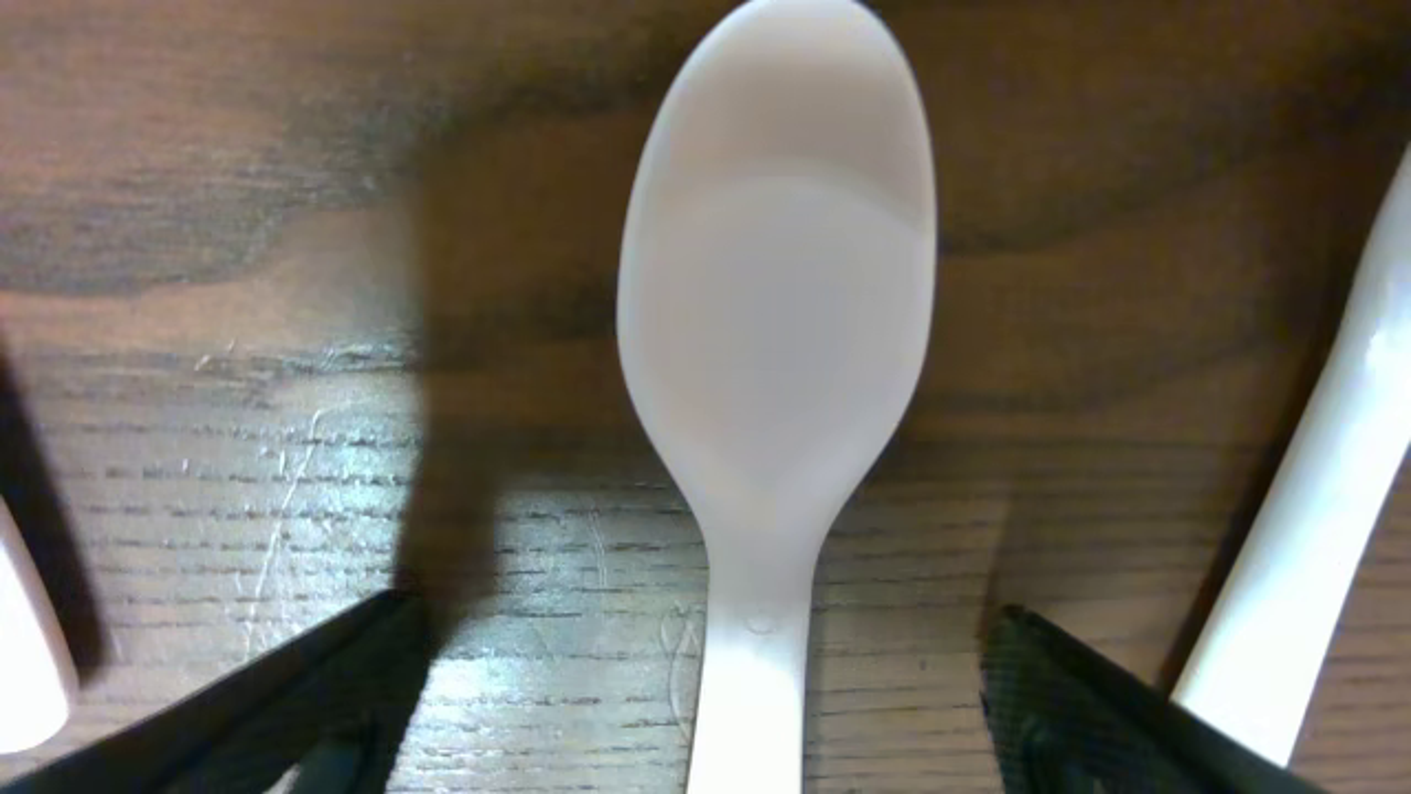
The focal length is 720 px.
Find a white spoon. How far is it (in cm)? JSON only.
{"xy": [777, 283], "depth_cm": 7.5}
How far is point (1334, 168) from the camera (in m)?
0.078
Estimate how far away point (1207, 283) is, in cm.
8.2
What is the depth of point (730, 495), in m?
0.085
